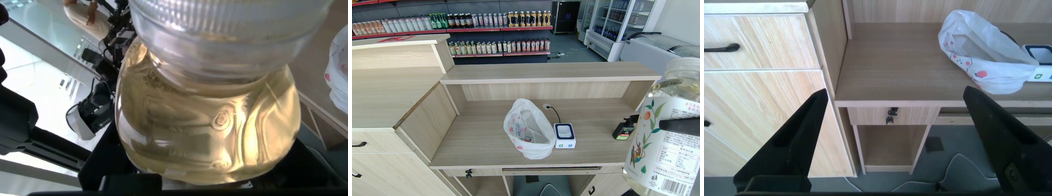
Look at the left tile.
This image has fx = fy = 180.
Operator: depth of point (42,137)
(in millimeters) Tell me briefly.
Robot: Point (42,137) is at a depth of 291 mm.
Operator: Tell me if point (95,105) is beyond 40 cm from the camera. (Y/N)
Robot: Y
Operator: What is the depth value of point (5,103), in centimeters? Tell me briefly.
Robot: From the lens, point (5,103) is about 23.9 cm away.
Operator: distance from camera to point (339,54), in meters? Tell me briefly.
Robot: The distance from the camera to point (339,54) is 0.457 m.
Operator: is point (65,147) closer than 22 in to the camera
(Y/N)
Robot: Y
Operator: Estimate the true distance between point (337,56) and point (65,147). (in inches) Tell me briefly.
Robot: The estimated distance from point (65,147) to point (337,56) is 26.2 in.
